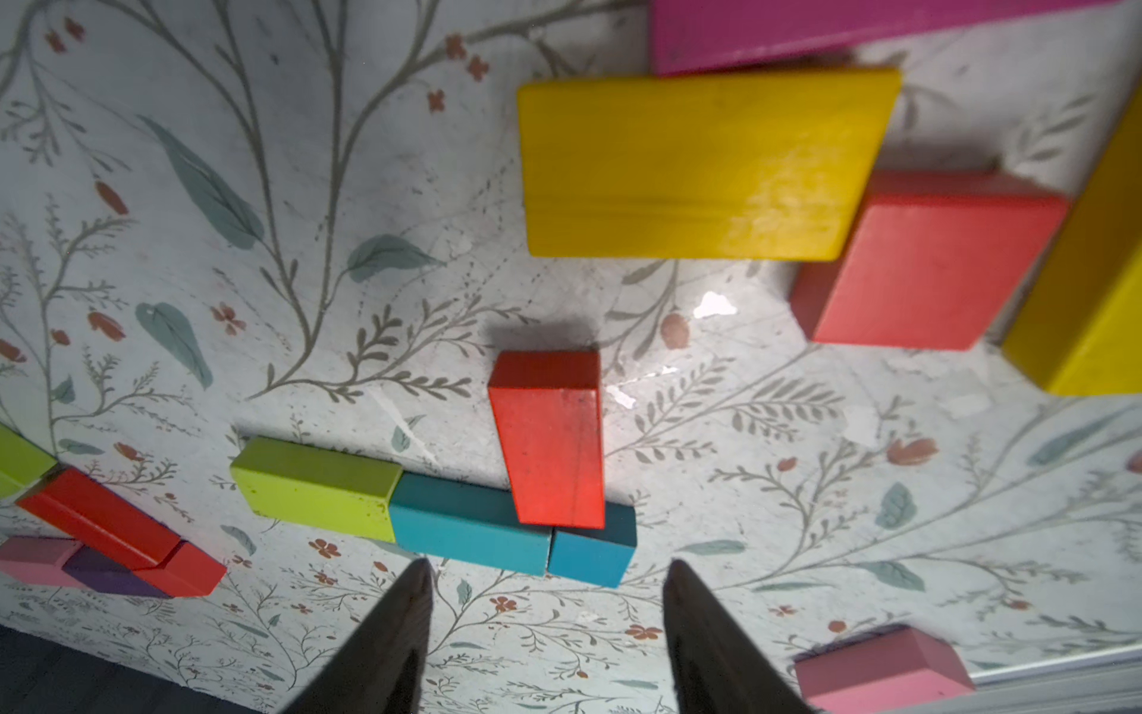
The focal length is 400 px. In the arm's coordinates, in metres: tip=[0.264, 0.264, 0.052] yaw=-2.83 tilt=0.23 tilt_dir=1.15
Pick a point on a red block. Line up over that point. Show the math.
Red block: pixel (549, 438)
Where the gripper would land: (573, 462)
Offset right in the image ≈ -0.007 m
Offset up in the image ≈ 0.010 m
Image right, in the arm's axes = (cos(yaw), sin(yaw)) = (cos(-2.83), sin(-2.83)) = (-0.952, -0.307)
Image up, in the arm's axes = (-sin(yaw), cos(yaw)) = (0.307, -0.952)
Move = offset right × image right + offset up × image up = -0.007 × (-0.952, -0.307) + 0.010 × (0.307, -0.952) = (0.010, -0.007) m
Goal = tip + move = (0.264, 0.264) + (0.010, -0.007) = (0.274, 0.257) m
Distance to move = √(0.010² + (-0.007)²) = 0.012 m
Lined up already (within 0.02 m)? 0.012 < 0.02, so yes
